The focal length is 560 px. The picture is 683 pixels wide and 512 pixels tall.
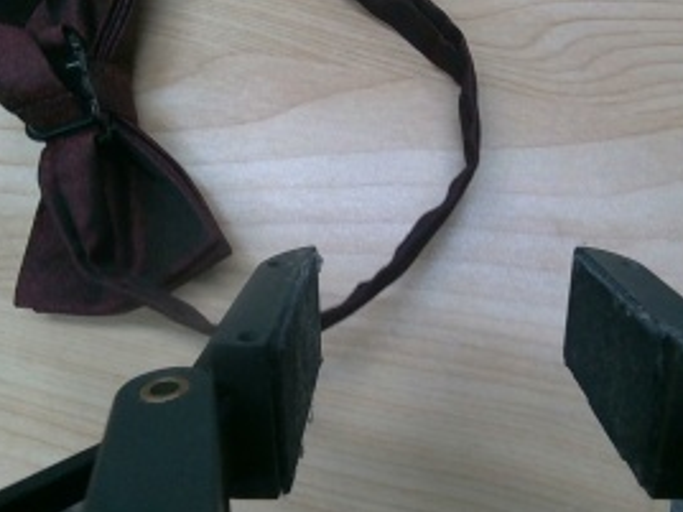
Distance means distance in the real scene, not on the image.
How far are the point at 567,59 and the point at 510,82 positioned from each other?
0.018 m

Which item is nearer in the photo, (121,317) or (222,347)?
(222,347)

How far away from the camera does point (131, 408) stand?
0.067 m

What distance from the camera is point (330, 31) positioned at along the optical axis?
0.171 metres

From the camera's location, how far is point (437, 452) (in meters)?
0.142

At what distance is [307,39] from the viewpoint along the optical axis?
6.77 inches

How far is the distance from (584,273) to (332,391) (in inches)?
3.18

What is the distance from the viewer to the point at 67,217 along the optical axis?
0.463 ft

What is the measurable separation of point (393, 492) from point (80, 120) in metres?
0.123

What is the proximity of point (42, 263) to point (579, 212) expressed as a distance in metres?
0.145

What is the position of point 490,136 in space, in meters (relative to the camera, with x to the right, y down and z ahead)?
(0.043, -0.035, 0.157)

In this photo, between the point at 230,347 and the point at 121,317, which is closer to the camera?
the point at 230,347

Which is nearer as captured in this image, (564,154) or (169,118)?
(564,154)

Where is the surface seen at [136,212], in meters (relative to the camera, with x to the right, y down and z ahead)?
(-0.055, -0.012, 0.157)

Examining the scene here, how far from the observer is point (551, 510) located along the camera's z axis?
0.135 m

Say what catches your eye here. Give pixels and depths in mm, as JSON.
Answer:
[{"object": "bow", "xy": [93, 149], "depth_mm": 144}, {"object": "strap", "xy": [470, 123], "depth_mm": 156}]

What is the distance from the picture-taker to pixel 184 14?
0.180m

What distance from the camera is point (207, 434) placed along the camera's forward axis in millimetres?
62
